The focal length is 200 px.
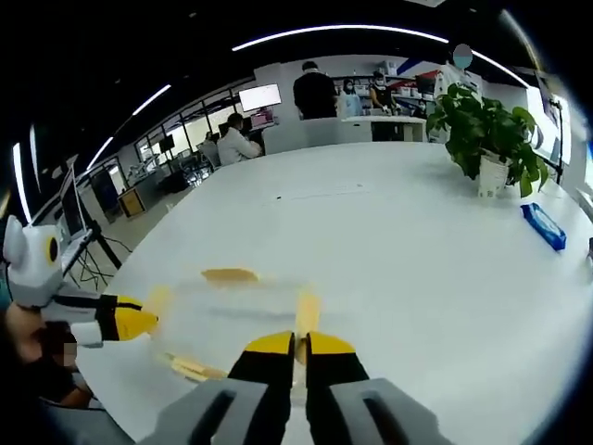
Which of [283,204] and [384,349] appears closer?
[384,349]

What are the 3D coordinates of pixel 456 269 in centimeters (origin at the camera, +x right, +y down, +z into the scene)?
(23.0, 4.8, 21.2)

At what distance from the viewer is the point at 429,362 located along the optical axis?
13.5 centimetres

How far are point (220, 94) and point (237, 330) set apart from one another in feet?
17.91

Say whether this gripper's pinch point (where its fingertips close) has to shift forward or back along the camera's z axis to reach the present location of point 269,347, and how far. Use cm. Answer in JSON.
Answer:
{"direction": "back", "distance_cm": 4.3}

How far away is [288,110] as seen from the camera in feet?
11.99

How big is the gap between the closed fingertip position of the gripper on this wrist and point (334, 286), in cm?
12.5

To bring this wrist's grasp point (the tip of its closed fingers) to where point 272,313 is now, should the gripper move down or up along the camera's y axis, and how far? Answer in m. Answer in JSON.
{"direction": "down", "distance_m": 0.042}

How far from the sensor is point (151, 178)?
347.3 cm

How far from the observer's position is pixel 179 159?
3997mm

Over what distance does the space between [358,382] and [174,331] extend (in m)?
0.28

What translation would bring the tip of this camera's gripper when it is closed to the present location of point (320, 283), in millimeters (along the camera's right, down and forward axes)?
(18, 8, 130)

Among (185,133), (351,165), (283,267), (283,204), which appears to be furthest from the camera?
(185,133)

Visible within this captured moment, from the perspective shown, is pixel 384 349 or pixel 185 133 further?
pixel 185 133

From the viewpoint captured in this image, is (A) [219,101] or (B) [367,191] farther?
(A) [219,101]

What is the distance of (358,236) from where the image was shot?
0.32m

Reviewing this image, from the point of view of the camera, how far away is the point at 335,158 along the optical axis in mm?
699

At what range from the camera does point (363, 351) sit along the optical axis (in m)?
0.17

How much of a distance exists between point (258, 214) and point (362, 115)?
4.07 m

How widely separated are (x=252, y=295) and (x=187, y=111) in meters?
5.80

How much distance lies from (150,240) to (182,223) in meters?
0.14

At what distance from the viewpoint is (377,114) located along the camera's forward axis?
9.943ft

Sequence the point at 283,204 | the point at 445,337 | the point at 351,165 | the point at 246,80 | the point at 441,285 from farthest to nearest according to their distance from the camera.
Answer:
the point at 246,80, the point at 351,165, the point at 283,204, the point at 441,285, the point at 445,337

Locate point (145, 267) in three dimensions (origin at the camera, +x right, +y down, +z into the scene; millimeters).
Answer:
(-386, 78, 378)

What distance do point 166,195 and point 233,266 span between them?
4.83 meters

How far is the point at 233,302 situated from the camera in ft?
0.84

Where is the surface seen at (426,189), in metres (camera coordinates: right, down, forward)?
(0.318, -0.116, 0.396)
